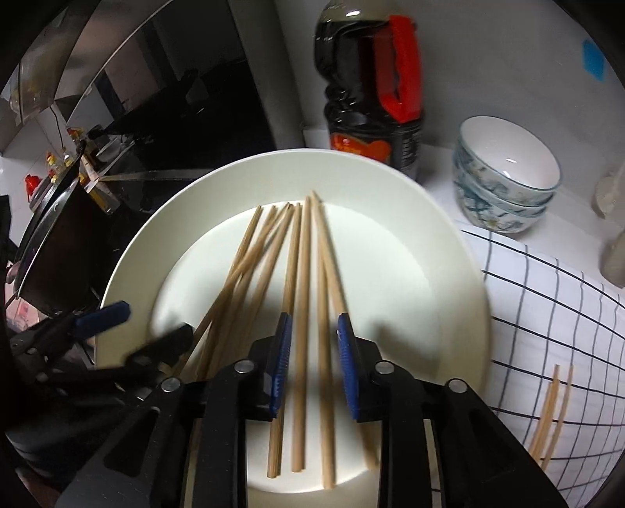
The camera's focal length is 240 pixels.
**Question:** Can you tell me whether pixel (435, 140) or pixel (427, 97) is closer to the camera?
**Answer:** pixel (427, 97)

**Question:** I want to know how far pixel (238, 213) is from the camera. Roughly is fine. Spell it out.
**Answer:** two hundred forty-seven millimetres

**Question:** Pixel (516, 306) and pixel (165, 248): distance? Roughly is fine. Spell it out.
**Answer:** three hundred fifty millimetres

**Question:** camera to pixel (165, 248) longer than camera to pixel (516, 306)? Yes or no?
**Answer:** yes

